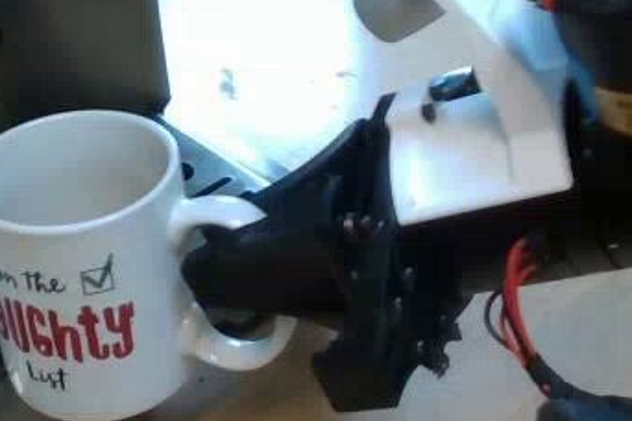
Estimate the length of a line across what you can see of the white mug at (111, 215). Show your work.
Physical span ≈ 11.6 cm
Opposite edges: (81, 112), (166, 397)
Span in the image = √((166 − 81)² + (397 − 112)²) = 297 px
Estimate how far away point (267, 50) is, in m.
0.78
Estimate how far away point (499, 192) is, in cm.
31.9
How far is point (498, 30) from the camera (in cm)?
30.5
